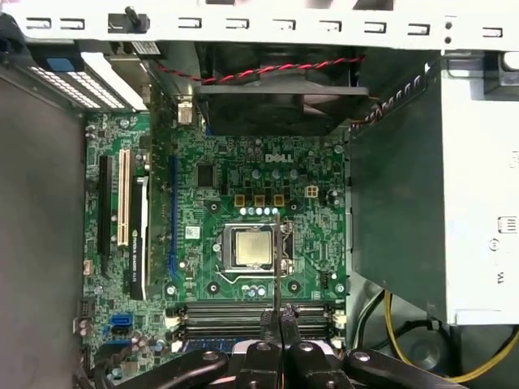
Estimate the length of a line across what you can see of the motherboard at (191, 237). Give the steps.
True span ≈ 24.4 cm
Opposite edges: (85, 232), (345, 245)
Span in the image = √((345 − 85)² + (245 − 232)²) = 260 px
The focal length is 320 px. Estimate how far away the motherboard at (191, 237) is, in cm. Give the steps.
Distance = focal length × true span / span in the image = 320 × 24.4 / 260 = 30.0 cm
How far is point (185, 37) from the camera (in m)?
0.15
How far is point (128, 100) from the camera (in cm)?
27.1
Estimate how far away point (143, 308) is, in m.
0.29
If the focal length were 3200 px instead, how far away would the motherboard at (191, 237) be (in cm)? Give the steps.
Distance = focal length × true span / span in the image = 3200 × 24.4 / 260 = 300.3 cm
